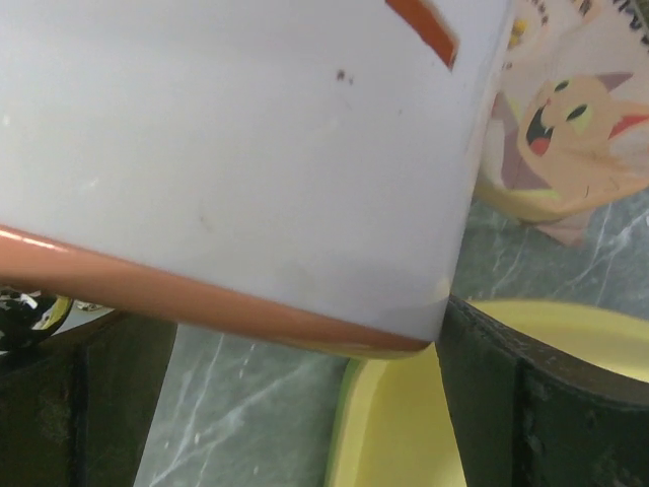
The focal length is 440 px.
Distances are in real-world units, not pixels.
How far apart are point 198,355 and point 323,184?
0.781 feet

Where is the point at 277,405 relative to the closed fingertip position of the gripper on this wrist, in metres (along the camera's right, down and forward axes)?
(-0.027, 0.098, 0.166)

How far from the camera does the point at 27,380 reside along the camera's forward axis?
0.248 feet

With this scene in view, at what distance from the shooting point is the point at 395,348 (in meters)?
0.11

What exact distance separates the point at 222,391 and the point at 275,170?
0.819 ft

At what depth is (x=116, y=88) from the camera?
0.271 ft

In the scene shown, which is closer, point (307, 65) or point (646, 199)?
point (307, 65)

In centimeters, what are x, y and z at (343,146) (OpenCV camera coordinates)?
(0.4, -2.2, 10.0)

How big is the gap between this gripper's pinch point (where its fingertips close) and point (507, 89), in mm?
178

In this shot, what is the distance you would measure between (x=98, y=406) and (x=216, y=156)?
0.201ft

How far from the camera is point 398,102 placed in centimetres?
10.5

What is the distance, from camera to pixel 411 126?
0.11 metres

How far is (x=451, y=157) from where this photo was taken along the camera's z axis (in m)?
0.11

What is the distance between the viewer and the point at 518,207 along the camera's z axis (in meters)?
0.30

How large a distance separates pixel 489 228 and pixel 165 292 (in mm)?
327

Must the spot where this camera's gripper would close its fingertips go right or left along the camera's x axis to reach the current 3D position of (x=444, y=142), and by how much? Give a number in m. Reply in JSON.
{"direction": "right", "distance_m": 0.038}

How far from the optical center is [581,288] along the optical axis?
1.290ft

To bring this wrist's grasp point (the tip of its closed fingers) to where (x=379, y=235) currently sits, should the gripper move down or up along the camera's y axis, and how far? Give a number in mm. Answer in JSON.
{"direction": "up", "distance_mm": 20}

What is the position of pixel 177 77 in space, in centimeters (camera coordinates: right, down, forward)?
(-2.9, -3.3, 8.6)

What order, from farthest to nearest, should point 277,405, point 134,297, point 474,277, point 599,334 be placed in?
1. point 474,277
2. point 277,405
3. point 599,334
4. point 134,297

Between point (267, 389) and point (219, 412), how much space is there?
36mm

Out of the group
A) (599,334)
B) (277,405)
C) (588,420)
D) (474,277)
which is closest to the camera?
(588,420)

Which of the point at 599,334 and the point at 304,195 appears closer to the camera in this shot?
the point at 304,195

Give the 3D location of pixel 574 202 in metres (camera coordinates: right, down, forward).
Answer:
(0.166, -0.027, 0.289)

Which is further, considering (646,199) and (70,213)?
(646,199)

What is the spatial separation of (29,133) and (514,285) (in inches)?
14.55

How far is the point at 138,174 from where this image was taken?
0.09m
